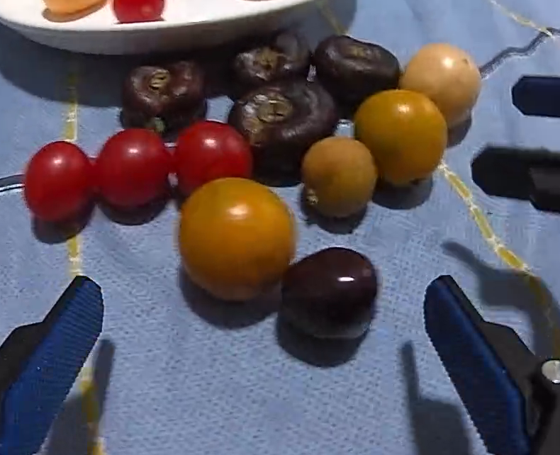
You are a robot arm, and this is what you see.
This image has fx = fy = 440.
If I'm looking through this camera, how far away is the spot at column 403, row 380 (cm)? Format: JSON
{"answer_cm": 13.2}

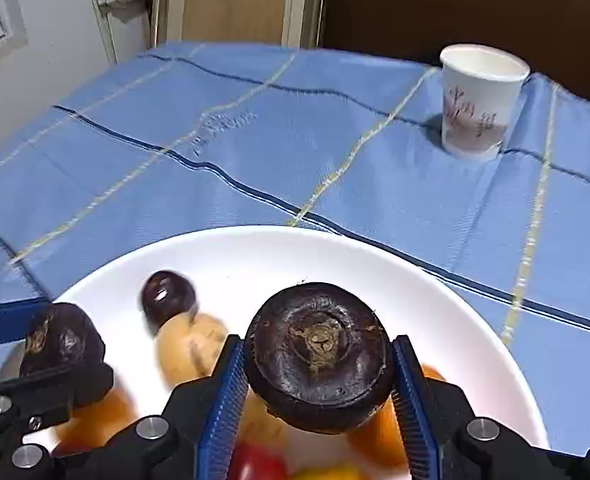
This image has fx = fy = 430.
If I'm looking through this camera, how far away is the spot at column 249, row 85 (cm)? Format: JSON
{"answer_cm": 46.6}

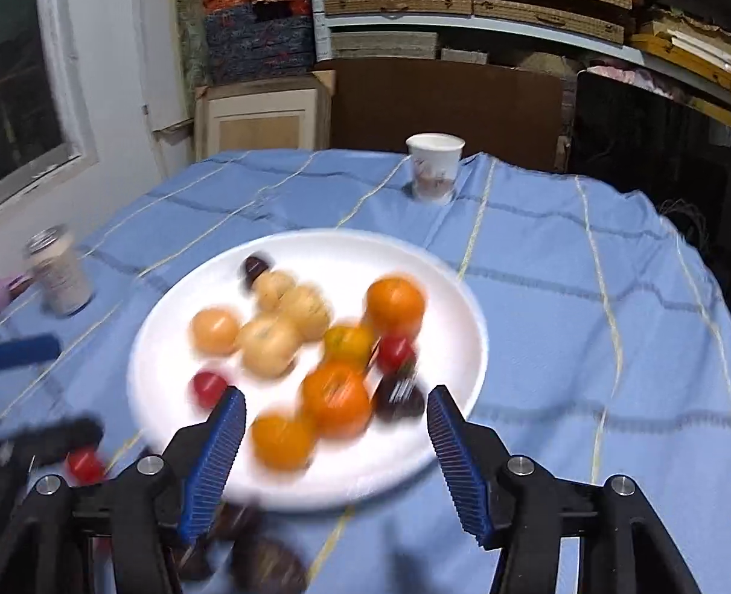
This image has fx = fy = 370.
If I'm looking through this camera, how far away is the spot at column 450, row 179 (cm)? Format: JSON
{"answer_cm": 46.5}

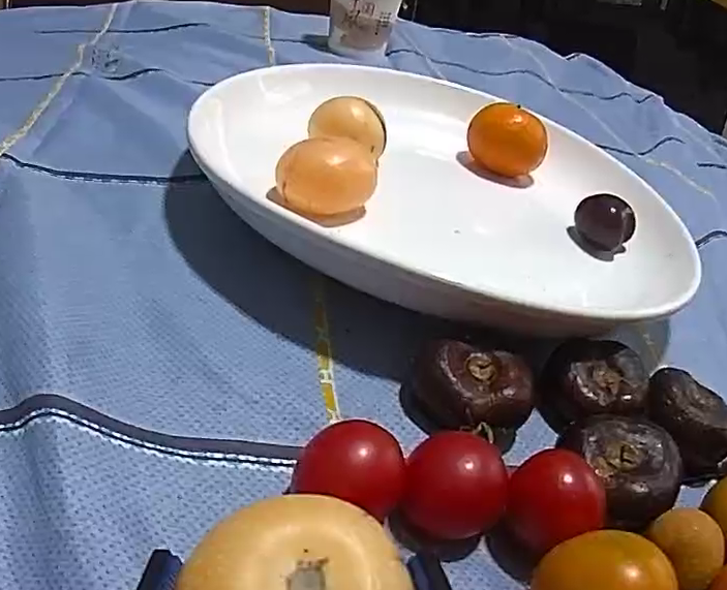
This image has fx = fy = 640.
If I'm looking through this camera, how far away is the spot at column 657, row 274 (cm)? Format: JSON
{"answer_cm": 29.4}

